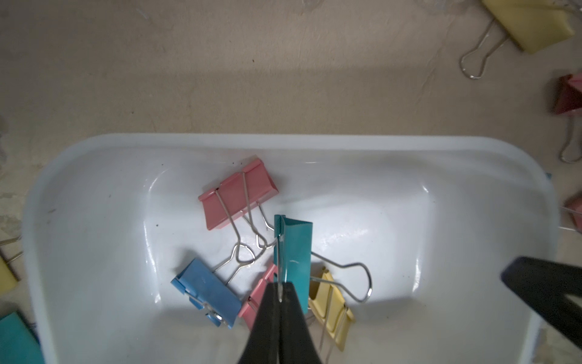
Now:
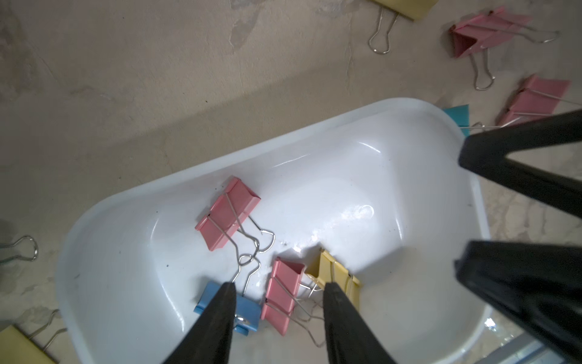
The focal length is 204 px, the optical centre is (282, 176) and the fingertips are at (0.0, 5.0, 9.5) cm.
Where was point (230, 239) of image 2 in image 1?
[232, 222]
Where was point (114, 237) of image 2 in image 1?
[108, 178]
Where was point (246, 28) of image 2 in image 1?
out of view
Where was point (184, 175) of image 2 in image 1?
[204, 140]
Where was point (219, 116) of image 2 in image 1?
[262, 83]
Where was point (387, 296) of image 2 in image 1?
[376, 341]
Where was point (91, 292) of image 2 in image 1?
[63, 232]
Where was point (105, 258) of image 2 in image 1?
[91, 198]
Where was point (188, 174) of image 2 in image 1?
[208, 141]
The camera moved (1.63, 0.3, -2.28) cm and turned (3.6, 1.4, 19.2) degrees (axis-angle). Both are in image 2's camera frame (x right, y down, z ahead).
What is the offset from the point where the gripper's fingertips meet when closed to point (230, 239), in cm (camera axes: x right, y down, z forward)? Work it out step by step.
In image 1: (232, 222)
Lens distortion: small
Without the rotation = (232, 222) rotated by (-3.6, -1.4, -19.2) degrees = (246, 251)
Shift in x = 246 - 230 = 16 px
Pixels from centre = 246 - 282 = -36 px
Depth = (focal length · move right - pixels from centre · move ahead) / shift = (204 · 1.63 - (-36) · (-2.28)) / 16 = (332.52 - 82.08) / 16 = 250.44 / 16 = 15.7 cm
Right of the camera ≈ -4.0 cm
Down from the camera ≈ 4.5 cm
From the fingertips = (right, down, depth) - fingertips = (-4.0, 4.5, 15.7) - (0.0, 5.0, 9.5) = (-4.0, -0.5, 6.2) cm
Between the fingers? no
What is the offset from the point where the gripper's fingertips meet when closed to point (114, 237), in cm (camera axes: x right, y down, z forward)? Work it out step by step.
In image 1: (108, 178)
Lens distortion: small, but non-square pixels can throw off triangulation
Depth ≈ 13.1 cm
Right of the camera ≈ -10.8 cm
Down from the camera ≈ 3.7 cm
From the fingertips = (right, down, depth) - fingertips = (-10.8, 3.7, 13.1) - (0.0, 5.0, 9.5) = (-10.8, -1.3, 3.6) cm
Between the fingers? no
